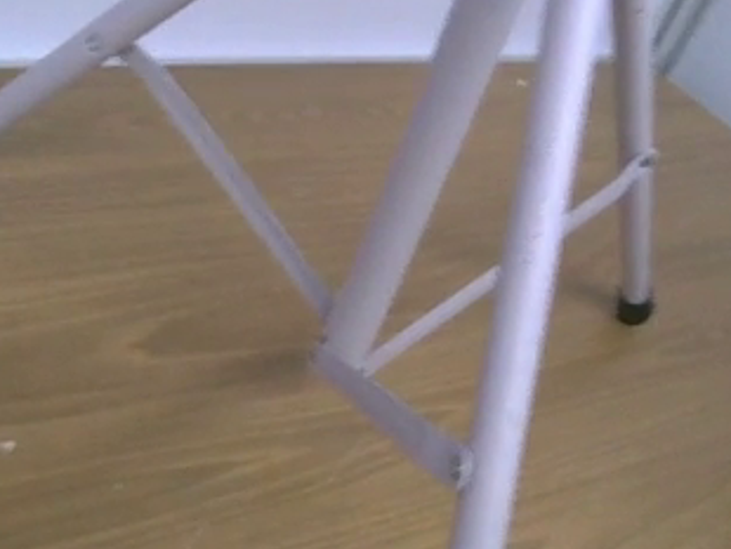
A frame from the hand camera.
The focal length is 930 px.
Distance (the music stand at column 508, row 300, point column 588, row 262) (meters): 0.348
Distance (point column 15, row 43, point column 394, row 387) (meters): 0.311
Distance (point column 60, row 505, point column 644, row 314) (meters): 0.324
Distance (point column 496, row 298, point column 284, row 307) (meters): 0.229
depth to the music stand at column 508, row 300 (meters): 0.216
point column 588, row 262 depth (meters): 0.550
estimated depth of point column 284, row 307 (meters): 0.437
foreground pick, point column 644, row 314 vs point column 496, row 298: point column 496, row 298
